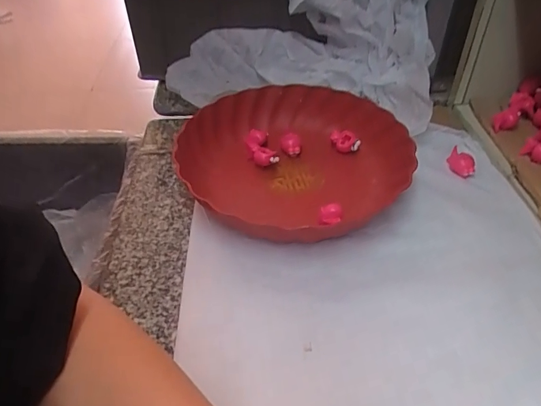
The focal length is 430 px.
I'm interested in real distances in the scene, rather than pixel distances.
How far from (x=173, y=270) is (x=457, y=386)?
25.2 cm

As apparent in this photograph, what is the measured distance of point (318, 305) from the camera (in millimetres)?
354

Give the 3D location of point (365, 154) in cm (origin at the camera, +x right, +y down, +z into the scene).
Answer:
(10.9, -5.6, 48.7)

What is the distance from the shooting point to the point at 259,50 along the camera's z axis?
53.7 cm

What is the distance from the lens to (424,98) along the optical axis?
477mm

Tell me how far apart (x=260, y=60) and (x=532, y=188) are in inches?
13.84

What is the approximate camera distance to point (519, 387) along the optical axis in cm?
29.5

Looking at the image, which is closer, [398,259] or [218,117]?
[398,259]

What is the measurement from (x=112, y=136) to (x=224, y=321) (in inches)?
19.24

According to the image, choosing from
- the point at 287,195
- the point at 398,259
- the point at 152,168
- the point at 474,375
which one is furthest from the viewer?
the point at 152,168

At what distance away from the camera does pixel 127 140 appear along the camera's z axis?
2.327 feet

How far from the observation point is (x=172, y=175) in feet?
1.660

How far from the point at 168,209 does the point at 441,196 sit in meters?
0.291

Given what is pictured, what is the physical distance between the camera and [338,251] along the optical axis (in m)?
0.396

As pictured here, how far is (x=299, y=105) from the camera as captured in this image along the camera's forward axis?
21.03 inches

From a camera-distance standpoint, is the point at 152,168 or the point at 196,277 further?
the point at 152,168

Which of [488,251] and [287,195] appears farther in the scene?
[287,195]

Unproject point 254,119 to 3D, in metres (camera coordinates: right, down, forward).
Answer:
(-0.020, -0.102, 0.520)

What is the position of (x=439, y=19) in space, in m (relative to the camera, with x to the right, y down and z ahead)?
(0.204, -0.221, 0.513)

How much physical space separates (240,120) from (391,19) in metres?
0.215

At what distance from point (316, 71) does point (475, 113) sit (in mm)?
212

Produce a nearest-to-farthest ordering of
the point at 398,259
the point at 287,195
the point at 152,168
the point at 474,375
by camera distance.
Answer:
the point at 474,375 < the point at 398,259 < the point at 287,195 < the point at 152,168

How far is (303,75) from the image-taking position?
57.4 centimetres
